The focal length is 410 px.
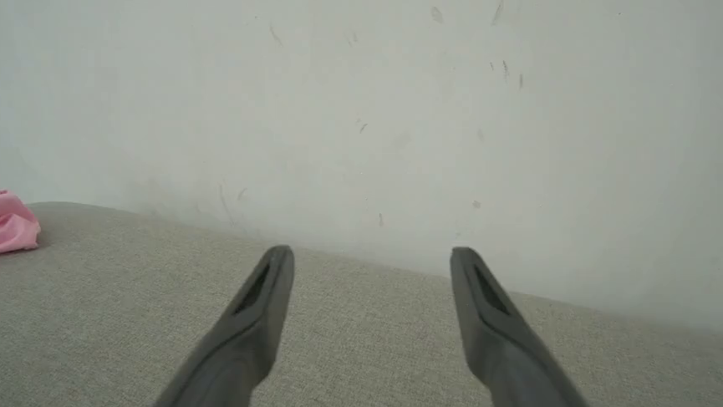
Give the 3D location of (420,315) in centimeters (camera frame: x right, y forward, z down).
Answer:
(5.4, 37.5, 10.3)

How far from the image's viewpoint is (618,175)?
1.473ft

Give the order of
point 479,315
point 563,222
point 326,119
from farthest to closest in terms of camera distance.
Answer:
point 326,119 > point 563,222 > point 479,315

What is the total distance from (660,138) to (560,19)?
6.46 inches

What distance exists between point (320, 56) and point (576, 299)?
1.493 feet

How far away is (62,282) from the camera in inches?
15.57

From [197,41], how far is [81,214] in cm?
28.4

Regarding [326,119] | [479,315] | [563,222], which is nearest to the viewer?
[479,315]

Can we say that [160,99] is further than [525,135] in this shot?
Yes

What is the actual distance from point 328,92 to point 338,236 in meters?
0.21

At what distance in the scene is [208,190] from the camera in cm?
67.8

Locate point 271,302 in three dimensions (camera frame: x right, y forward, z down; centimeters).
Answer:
(-2.0, 9.3, 2.2)

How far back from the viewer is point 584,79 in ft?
1.38

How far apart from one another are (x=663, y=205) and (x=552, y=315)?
194mm

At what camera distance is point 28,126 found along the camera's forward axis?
2.526ft

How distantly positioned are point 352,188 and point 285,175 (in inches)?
4.18

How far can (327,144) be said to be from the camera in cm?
56.4

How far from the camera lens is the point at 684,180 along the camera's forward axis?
1.399 feet

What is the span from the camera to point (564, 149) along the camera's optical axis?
457mm

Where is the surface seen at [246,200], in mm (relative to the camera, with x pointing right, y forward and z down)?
(-184, 658, -4)

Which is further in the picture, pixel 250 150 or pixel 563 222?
pixel 250 150

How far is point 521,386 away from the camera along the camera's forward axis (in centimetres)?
6.8

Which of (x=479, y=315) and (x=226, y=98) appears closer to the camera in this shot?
(x=479, y=315)
